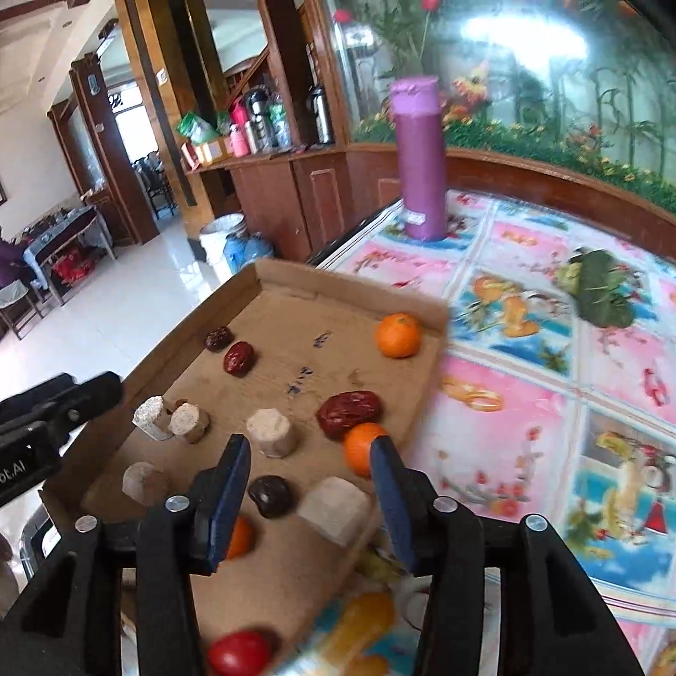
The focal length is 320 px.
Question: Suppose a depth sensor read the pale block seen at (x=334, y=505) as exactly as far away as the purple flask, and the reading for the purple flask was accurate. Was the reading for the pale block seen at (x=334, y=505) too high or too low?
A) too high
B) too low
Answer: A)

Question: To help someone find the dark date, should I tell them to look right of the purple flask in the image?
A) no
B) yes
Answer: A)

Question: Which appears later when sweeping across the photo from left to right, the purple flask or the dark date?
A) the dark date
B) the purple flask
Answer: B)

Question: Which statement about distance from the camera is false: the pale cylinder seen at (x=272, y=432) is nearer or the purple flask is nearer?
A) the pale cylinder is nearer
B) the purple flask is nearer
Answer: B)

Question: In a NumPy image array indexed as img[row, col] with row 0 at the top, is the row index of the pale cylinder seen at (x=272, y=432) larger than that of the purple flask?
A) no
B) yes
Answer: B)

